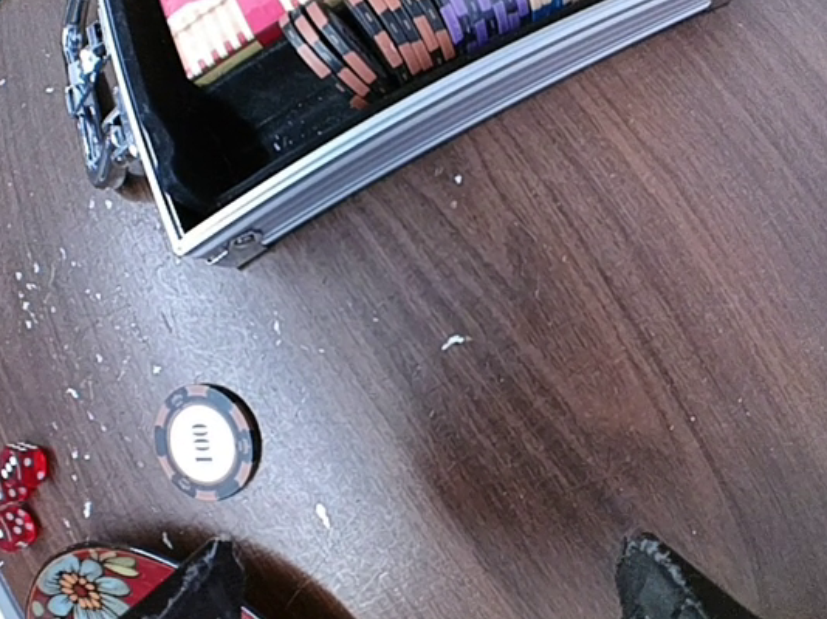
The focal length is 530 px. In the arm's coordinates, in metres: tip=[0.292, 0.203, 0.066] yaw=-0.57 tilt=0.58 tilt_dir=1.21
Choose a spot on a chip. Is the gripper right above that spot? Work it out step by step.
Chip: pixel (206, 434)
Spot straight below the gripper: (456, 502)
Error right in the image ≈ -0.081 m
Error up in the image ≈ 0.019 m
Image right, in the arm's axes = (cos(yaw), sin(yaw)) = (cos(-0.57), sin(-0.57)) = (0.842, -0.540)
Image up, in the arm's axes = (-sin(yaw), cos(yaw)) = (0.540, 0.842)
Move = error right * image right + error up * image up = -0.081 * (0.842, -0.540) + 0.019 * (0.540, 0.842) = (-0.058, 0.060) m
Goal = tip + move = (0.292, 0.203) + (-0.058, 0.060) = (0.234, 0.263) m
Length of the move = sqrt((-0.058)^2 + 0.060^2) = 0.083 m
Lined up (within 0.02 m)? 0.083 >= 0.02, so no
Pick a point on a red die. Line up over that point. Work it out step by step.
Red die: pixel (14, 525)
Spot straight below the gripper: (456, 502)
Error right in the image ≈ -0.184 m
Error up in the image ≈ -0.031 m
Image right, in the arm's axes = (cos(yaw), sin(yaw)) = (cos(-0.57), sin(-0.57)) = (0.842, -0.540)
Image up, in the arm's axes = (-sin(yaw), cos(yaw)) = (0.540, 0.842)
Move = error right * image right + error up * image up = -0.184 * (0.842, -0.540) + (-0.031) * (0.540, 0.842) = (-0.172, 0.073) m
Goal = tip + move = (0.292, 0.203) + (-0.172, 0.073) = (0.120, 0.276) m
Length of the move = sqrt((-0.172)^2 + 0.073^2) = 0.187 m
Lined up to begin with (within 0.02 m)? 0.187 >= 0.02, so no
